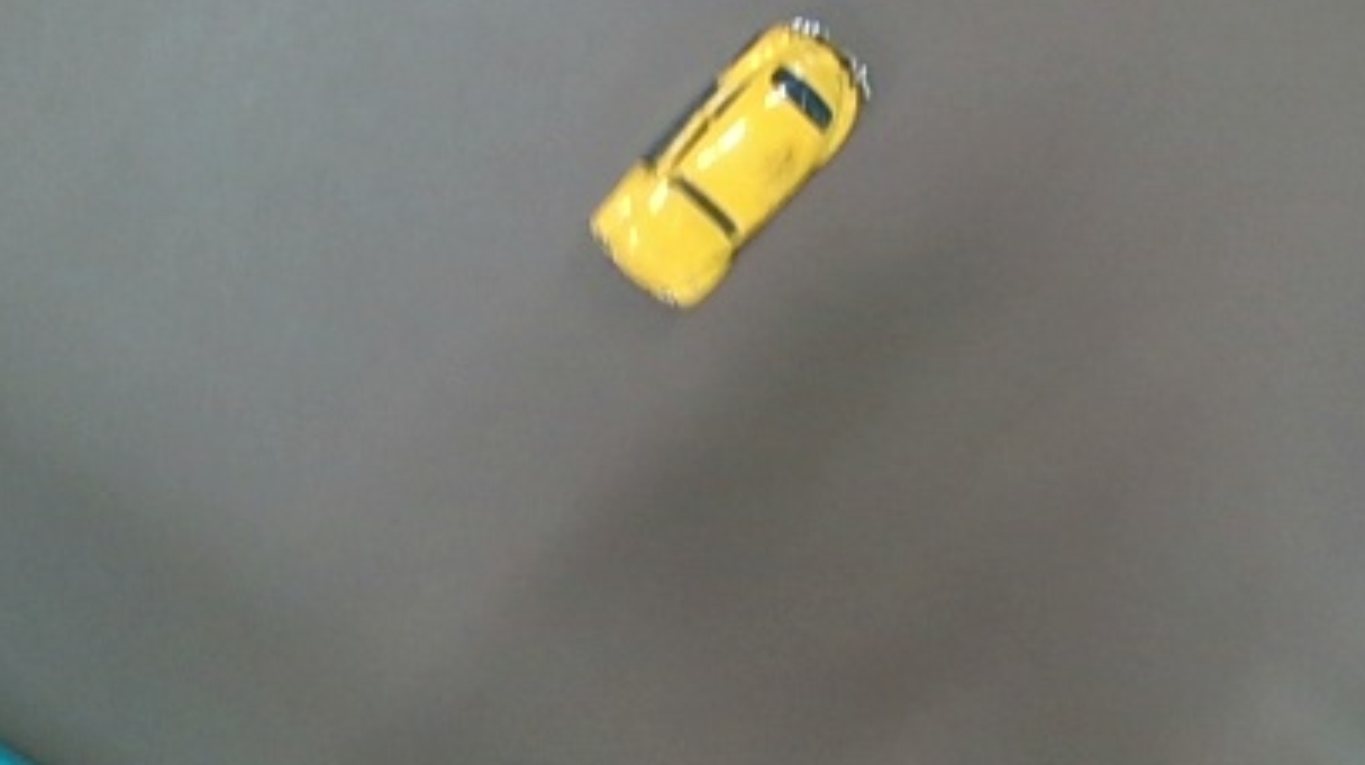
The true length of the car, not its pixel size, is 11 centimeters.
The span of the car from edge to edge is 4 centimeters.
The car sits 44 centimeters from the camera.
